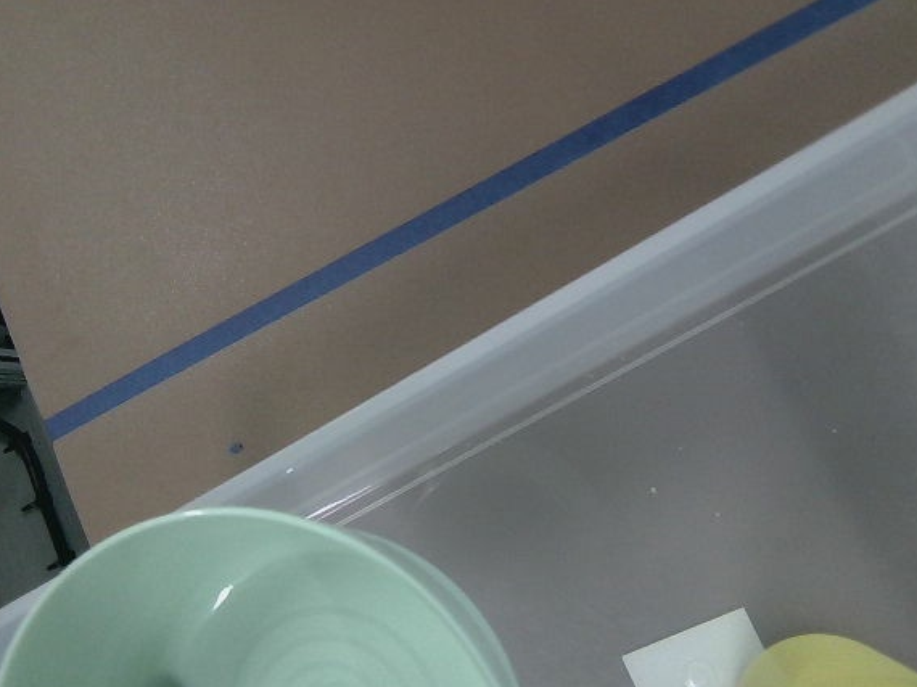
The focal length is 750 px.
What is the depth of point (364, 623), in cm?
20.0
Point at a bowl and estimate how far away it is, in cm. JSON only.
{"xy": [235, 666], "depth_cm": 20.6}
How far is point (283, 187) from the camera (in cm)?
29.8
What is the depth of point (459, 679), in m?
0.189
